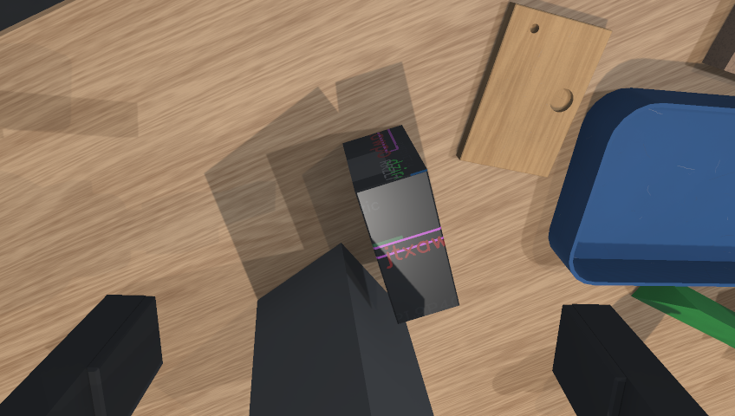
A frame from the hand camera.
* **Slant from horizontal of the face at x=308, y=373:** 90 deg
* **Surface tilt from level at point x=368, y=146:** 90 deg
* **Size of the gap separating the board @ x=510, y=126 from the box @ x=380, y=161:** 2.7 cm
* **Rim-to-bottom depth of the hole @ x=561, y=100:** 0.3 cm
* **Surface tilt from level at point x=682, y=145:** 0 deg
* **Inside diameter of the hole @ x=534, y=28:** 0.5 cm
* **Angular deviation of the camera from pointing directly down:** 29 deg
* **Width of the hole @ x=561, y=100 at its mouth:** 1.4 cm
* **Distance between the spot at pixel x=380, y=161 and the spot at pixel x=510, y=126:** 8.6 cm
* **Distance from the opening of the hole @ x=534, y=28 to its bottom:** 0.4 cm
